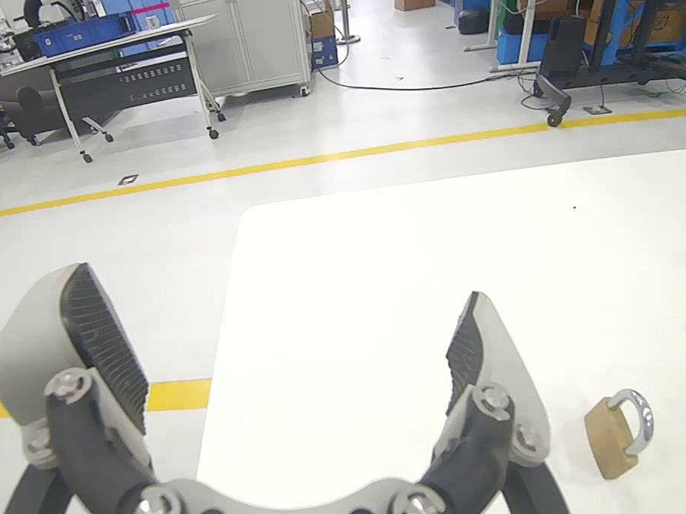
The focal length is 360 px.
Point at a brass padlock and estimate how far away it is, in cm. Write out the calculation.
Position in the image: (617, 451)
Opposite edges: (607, 398), (636, 463)
Span in the image = sqrt((636 - 607)^2 + (463 - 398)^2) = 71 px
Physical span: about 4.2 cm
Distance from the camera = focal length * physical span / span in the image = 360 * 4.2 / 71 = 21.3 cm
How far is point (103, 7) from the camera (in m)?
4.747
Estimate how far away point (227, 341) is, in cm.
36.3
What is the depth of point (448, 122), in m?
2.166
